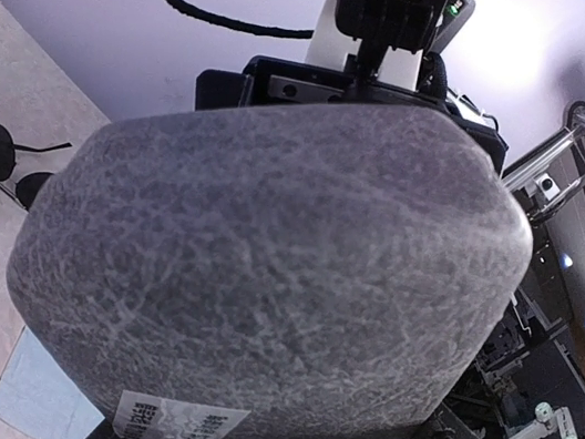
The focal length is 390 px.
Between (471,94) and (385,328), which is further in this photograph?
(471,94)

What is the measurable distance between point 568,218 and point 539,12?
4.255 meters

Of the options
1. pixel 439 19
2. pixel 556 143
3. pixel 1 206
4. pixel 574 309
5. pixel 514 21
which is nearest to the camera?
pixel 439 19

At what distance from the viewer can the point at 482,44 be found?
619mm

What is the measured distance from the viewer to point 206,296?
0.042 meters

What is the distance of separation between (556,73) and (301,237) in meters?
0.859

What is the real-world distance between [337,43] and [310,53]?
0.015m

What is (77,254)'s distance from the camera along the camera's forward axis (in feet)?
0.131

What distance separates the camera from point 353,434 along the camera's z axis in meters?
0.068

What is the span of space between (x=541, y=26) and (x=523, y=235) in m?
0.810

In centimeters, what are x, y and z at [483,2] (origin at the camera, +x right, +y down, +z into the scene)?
(35.3, -39.1, 58.0)

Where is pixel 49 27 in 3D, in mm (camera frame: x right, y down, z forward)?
(-456, -367, 578)

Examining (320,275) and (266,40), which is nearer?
(320,275)

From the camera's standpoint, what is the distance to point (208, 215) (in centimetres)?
4.0

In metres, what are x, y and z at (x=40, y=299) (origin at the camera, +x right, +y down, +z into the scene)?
(-0.032, 0.010, 0.043)

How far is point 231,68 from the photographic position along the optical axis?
0.642 metres

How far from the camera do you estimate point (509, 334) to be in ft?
10.986

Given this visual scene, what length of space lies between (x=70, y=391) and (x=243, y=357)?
330 millimetres

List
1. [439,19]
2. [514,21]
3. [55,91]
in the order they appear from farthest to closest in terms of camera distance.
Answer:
[514,21], [55,91], [439,19]

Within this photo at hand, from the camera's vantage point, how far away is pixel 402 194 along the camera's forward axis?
0.137 ft

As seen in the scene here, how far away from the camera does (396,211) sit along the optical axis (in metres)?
0.041

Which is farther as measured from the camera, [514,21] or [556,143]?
[556,143]

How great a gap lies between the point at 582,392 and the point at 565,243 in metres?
2.196
